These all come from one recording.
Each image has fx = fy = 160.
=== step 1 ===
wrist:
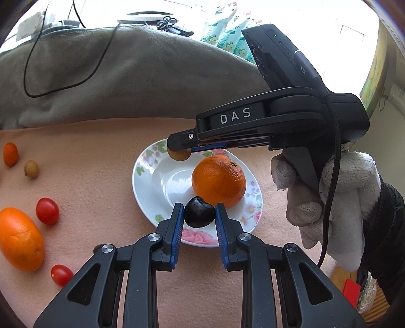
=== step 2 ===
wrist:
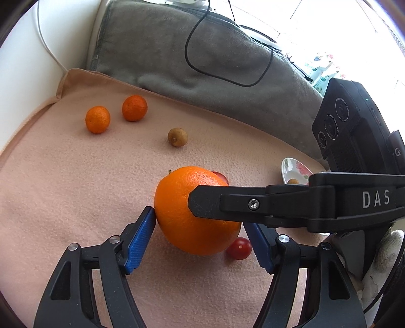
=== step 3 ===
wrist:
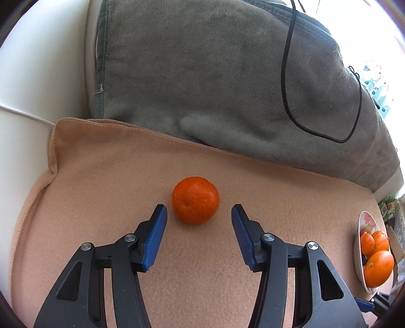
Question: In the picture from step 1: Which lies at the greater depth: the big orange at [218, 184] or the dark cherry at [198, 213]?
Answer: I think the big orange.

